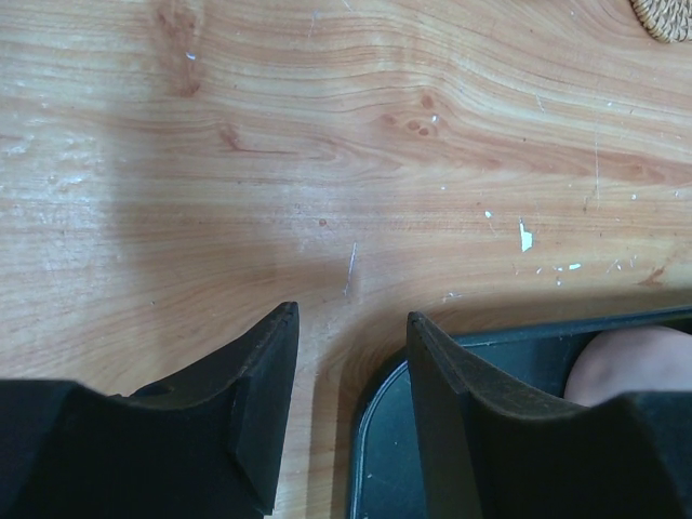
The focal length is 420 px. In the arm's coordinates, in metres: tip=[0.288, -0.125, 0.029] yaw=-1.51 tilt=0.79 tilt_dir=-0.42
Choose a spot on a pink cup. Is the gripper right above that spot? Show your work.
Pink cup: pixel (637, 362)
Going straight down, the gripper lands at: (328, 300)
Error right in the image ~ 0.156 m
Error up in the image ~ -0.040 m
Image right, in the arm's axes = (cos(yaw), sin(yaw)) = (cos(-1.51), sin(-1.51)) = (0.061, -0.998)
Image up, in the arm's axes = (-sin(yaw), cos(yaw)) = (0.998, 0.061)
Move = error right * image right + error up * image up = 0.156 * (0.061, -0.998) + (-0.040) * (0.998, 0.061) = (-0.030, -0.158) m
Goal = tip + move = (0.288, -0.125) + (-0.030, -0.158) = (0.258, -0.283) m
Length of the move = sqrt((-0.030)**2 + (-0.158)**2) = 0.161 m
Lined up (within 0.02 m)? 0.161 >= 0.02, so no
